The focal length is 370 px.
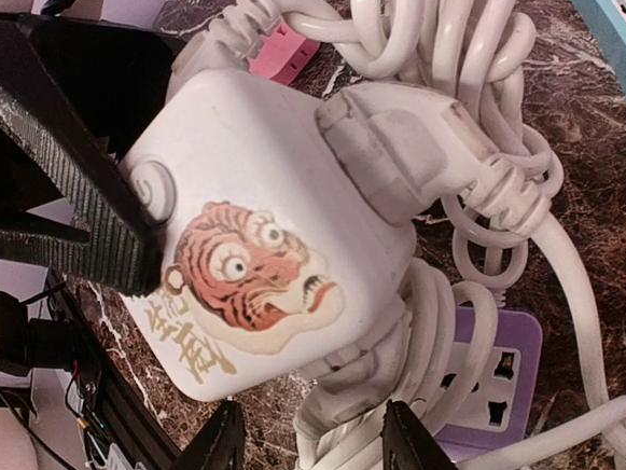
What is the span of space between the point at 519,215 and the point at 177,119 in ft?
0.236

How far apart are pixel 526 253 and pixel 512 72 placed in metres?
0.084

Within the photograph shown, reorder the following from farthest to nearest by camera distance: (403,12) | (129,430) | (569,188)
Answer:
(129,430) > (569,188) > (403,12)

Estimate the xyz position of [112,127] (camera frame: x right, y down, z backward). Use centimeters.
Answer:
(-8.0, -4.3, -12.9)

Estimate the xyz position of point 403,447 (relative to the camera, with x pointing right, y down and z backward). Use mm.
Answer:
(20, 48, -72)

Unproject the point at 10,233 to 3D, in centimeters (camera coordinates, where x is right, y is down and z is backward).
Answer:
(-7.3, 0.0, -6.8)

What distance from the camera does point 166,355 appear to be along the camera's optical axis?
0.077 m

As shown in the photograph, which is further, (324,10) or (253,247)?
(324,10)

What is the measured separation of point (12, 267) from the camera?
1.583 ft

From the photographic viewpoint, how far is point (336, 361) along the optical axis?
0.085m

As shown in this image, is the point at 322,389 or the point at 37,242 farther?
the point at 322,389

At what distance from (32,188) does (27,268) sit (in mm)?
583

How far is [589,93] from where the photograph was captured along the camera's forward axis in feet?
0.471

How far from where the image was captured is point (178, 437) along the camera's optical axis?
0.261m

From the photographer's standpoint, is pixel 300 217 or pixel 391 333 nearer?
pixel 300 217

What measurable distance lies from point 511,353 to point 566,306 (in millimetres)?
45

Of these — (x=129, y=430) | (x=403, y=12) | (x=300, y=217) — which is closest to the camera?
(x=300, y=217)

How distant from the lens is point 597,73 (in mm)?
142

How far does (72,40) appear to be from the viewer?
0.291 ft

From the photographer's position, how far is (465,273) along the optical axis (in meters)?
0.154

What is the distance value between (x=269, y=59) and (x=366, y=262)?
24.7cm

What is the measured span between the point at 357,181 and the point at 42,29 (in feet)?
0.336

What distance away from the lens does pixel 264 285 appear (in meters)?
0.063
